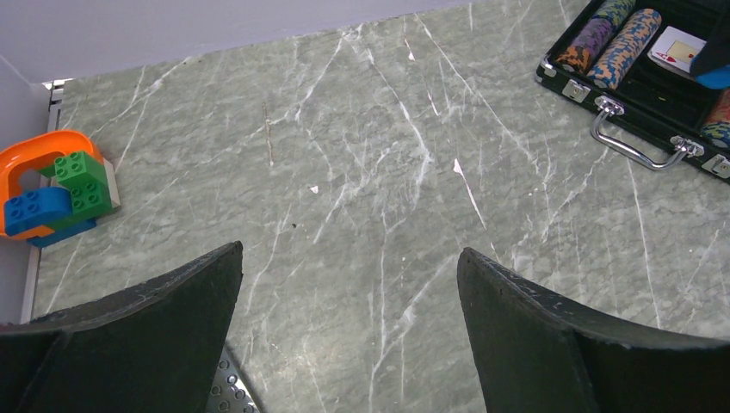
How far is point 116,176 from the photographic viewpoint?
46.4 cm

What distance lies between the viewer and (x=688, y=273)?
1.309ft

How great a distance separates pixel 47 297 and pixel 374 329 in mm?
360

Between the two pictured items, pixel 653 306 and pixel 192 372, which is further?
pixel 653 306

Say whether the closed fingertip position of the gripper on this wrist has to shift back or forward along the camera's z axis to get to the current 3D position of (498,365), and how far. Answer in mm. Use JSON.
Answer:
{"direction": "back", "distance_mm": 43}

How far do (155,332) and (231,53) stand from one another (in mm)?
553

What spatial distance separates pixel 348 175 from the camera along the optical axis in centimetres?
45.8

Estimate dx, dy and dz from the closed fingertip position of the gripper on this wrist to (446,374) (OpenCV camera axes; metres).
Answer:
(0.087, 0.145, 0.213)

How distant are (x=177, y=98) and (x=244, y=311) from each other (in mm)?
321

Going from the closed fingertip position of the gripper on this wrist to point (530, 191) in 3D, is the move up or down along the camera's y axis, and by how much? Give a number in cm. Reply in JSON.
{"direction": "up", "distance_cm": 3.8}

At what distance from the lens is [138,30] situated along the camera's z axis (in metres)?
0.506

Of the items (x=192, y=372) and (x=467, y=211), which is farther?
(x=467, y=211)

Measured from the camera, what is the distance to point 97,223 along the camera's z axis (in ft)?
1.436

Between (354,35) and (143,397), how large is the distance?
0.569 m

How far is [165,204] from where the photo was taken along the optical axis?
0.447 meters

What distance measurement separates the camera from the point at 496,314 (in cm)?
10.9

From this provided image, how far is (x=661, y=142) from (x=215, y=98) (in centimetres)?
58.2

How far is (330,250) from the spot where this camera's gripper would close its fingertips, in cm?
27.3

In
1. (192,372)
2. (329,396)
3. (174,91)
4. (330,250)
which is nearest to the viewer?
(192,372)

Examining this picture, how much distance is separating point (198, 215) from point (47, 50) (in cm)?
33.3

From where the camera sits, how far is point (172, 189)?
45.5 centimetres

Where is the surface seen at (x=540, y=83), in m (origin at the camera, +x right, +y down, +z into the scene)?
(0.245, -0.174, 0.513)

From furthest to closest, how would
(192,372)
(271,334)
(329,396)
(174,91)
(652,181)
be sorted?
(174,91), (652,181), (271,334), (329,396), (192,372)

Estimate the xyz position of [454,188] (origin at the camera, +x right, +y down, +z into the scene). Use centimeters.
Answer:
(11.0, -2.5, 44.8)

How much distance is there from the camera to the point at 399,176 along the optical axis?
457 mm

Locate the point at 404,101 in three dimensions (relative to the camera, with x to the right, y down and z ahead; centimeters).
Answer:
(5.5, -14.7, 50.6)

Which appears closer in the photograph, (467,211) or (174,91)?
(467,211)
